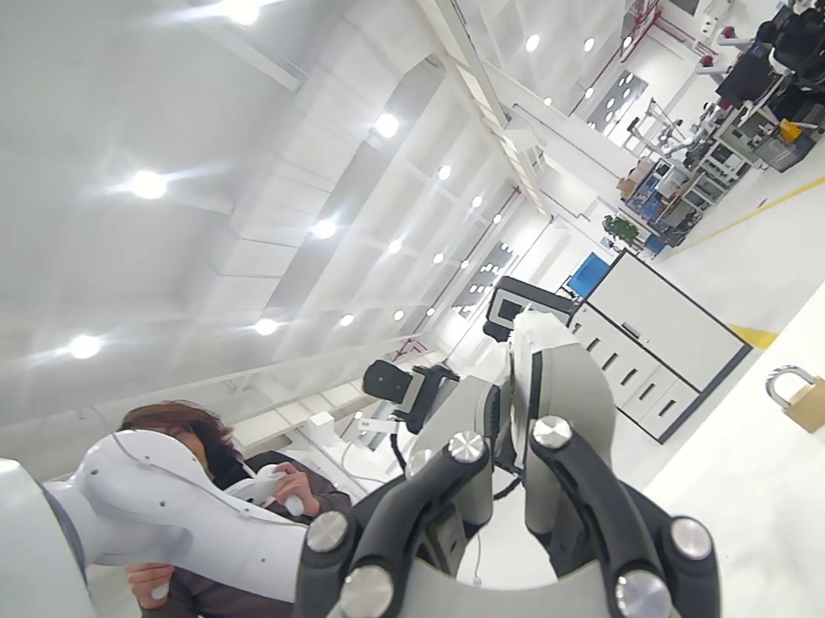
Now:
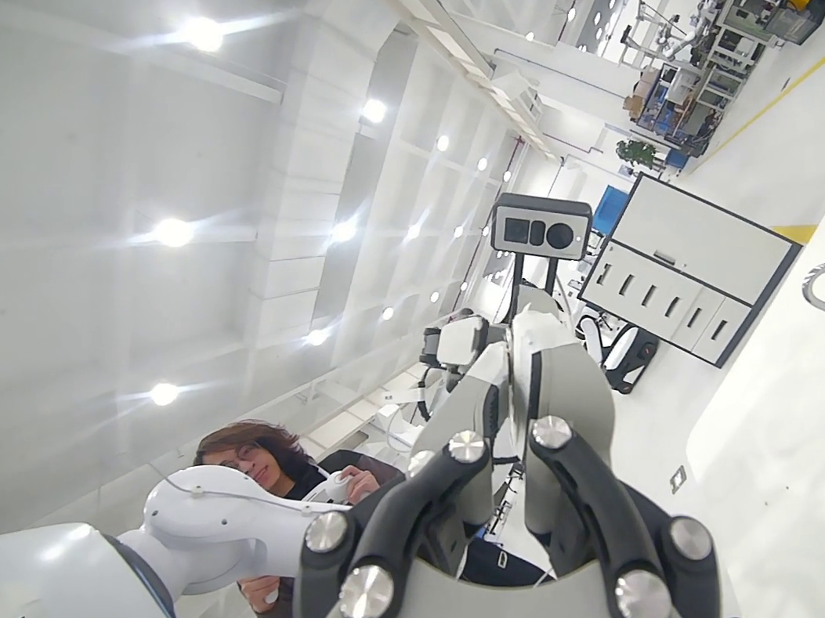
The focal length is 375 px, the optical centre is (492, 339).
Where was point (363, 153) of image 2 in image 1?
[364, 161]
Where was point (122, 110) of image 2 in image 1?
[136, 50]
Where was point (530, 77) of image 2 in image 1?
[540, 137]
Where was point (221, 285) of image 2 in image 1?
[183, 249]
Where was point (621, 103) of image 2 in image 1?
[616, 182]
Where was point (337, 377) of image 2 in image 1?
[275, 372]
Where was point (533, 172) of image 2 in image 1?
[522, 222]
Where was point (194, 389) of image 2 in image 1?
[118, 350]
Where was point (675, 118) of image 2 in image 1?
[660, 208]
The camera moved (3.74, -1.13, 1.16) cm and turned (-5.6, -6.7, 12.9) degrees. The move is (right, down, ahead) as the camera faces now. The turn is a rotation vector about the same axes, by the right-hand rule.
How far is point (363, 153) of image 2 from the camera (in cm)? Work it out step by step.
Match in image 1: (364, 161)
Lens distortion: small
With the camera's turn undone = (364, 161) rotated by (5.6, 6.7, -12.9) degrees = (366, 151)
Shift in x = 366 - 363 = 3 px, too small to triangulate
Depth by eye ~ 445.6 cm
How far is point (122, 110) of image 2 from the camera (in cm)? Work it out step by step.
Match in image 1: (136, 50)
Lens distortion: too large to triangulate
Depth by eye ~ 233.8 cm
